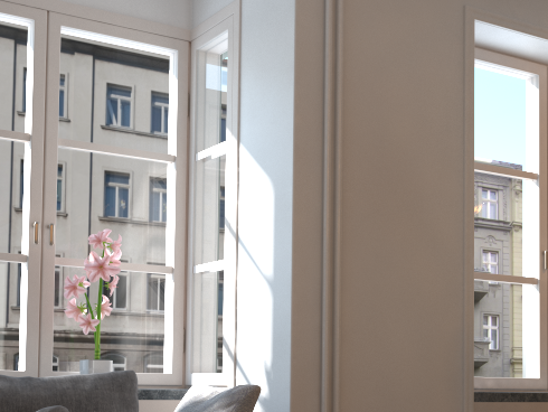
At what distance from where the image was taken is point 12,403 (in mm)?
3532

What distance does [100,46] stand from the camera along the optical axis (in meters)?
55.5

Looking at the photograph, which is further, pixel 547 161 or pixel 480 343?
pixel 480 343

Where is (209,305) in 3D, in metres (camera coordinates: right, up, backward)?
(-1.98, -3.04, -30.38)

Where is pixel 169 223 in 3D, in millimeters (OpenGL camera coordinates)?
(-3577, -622, -34277)

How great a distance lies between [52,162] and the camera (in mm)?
4457

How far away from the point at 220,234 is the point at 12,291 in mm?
12359

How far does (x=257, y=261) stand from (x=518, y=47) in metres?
1.79

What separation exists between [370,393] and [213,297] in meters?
26.5

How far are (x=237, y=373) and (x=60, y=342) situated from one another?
50161mm

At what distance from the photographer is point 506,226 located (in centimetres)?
5934

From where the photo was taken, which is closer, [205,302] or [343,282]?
[343,282]

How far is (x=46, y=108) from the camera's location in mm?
4492

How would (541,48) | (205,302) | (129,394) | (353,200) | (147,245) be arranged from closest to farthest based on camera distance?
(129,394) < (353,200) < (541,48) < (205,302) < (147,245)

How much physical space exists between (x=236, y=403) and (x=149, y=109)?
52914mm

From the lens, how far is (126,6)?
4.77m

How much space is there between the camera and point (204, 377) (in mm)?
4444

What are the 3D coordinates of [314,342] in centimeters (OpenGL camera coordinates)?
(16, -54, -390)

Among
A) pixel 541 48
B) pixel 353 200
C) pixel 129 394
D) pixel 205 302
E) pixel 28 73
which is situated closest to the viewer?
pixel 129 394

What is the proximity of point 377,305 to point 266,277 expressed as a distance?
48 cm

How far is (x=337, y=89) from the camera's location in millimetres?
4102

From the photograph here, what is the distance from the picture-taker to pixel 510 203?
59.7m

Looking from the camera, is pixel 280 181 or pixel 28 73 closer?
pixel 280 181
